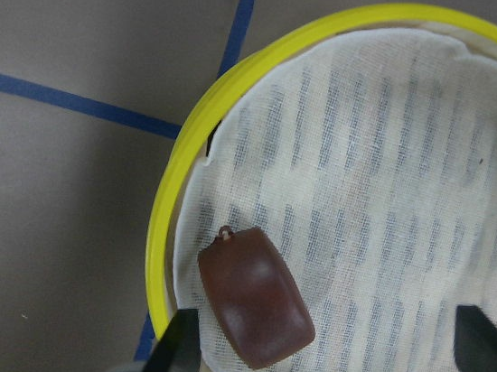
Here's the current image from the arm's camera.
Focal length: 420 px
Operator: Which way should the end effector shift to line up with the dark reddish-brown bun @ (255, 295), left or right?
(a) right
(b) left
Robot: b
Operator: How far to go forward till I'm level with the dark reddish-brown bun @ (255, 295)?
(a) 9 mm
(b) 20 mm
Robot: b
